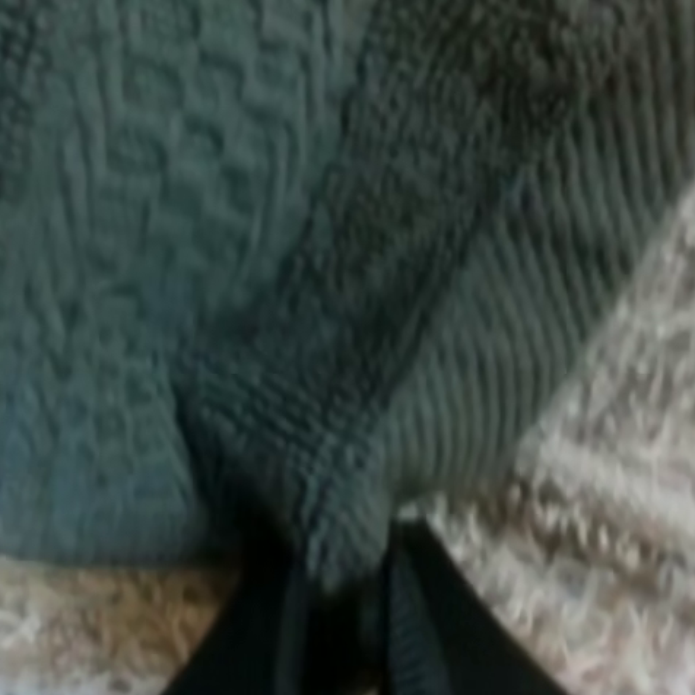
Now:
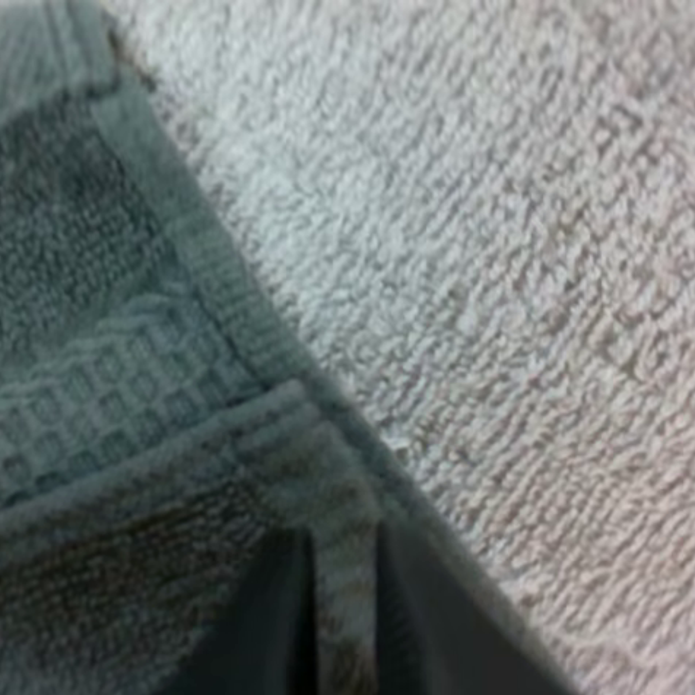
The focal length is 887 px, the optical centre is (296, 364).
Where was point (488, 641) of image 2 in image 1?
on the gripper
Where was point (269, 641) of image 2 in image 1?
on the gripper
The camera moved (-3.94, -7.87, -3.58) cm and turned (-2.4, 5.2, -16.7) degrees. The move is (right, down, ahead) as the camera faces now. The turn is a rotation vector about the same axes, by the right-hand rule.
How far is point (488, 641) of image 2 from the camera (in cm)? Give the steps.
Same point in image 1: it moves with the camera, so can't triangulate
Estimated depth: about 7.8 cm
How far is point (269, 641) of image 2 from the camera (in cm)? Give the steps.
Same point in image 1: it moves with the camera, so can't triangulate
Estimated depth: about 8.0 cm
